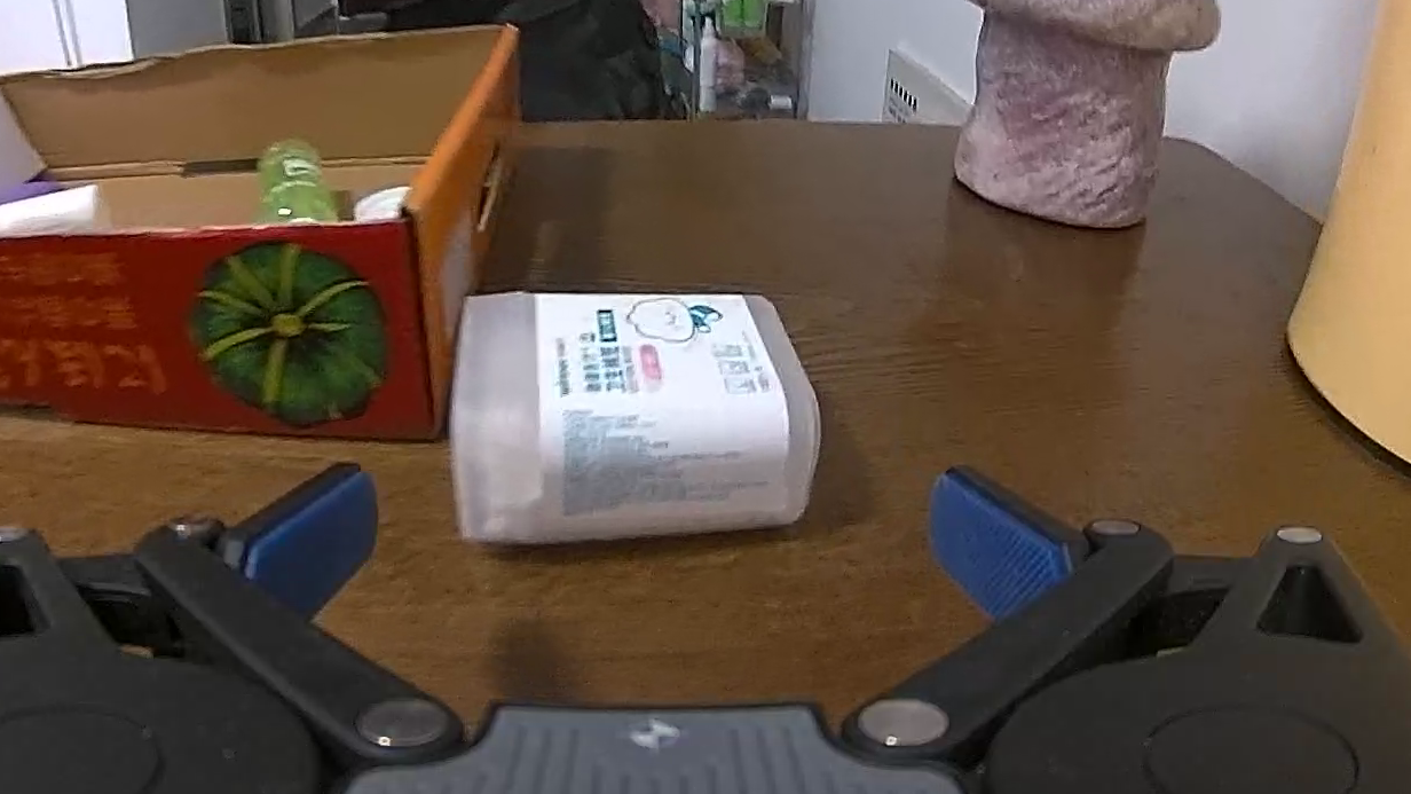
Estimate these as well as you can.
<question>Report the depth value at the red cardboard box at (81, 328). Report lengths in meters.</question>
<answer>around 0.209 meters</answer>
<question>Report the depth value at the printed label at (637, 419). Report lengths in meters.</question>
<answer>around 0.183 meters</answer>
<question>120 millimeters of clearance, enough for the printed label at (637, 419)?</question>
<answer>yes</answer>
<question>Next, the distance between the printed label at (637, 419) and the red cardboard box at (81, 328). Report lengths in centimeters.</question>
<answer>around 16.8 centimeters</answer>
